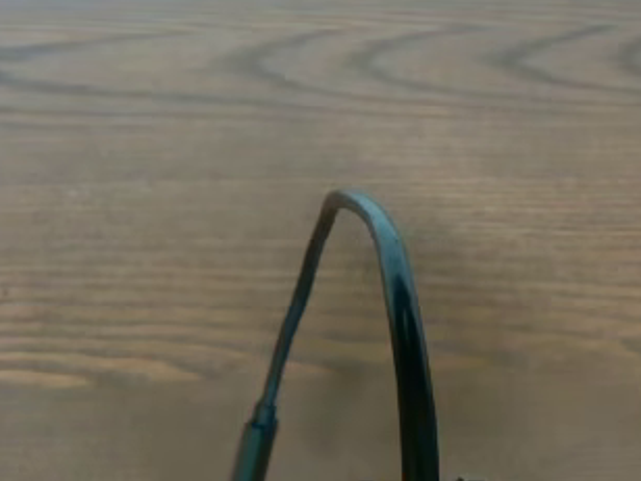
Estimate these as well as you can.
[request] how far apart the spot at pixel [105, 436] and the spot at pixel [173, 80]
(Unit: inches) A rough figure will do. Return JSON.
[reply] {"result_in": 10}
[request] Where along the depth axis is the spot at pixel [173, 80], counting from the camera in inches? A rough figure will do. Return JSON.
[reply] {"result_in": 20}
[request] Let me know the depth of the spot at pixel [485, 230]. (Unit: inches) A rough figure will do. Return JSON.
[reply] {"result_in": 17}
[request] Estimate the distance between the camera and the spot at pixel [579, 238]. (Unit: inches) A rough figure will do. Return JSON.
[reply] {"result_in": 16}
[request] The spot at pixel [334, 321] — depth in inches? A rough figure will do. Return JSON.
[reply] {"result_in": 16}
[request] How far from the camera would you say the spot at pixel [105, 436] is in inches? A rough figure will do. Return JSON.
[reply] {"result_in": 15}
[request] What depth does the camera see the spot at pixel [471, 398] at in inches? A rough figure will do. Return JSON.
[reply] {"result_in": 14}
